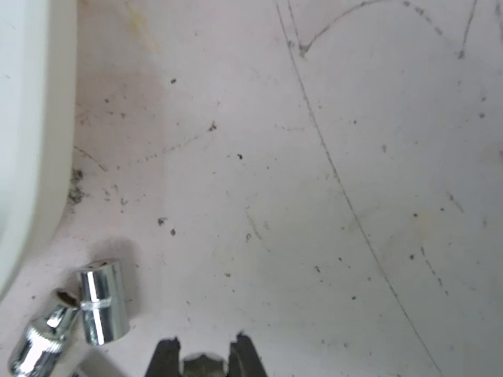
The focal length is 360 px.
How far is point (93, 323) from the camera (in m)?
0.136
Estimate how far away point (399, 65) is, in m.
0.162
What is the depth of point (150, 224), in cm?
15.2
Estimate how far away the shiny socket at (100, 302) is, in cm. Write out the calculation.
True span ≈ 1.7 cm
Edges: (80, 305), (125, 299)
Span in the image = √((125 - 80)² + (305 - 299)²) = 45 px
Depth = focal length · true span / span in the image = 360 · 1.7 / 45 = 13.6 cm
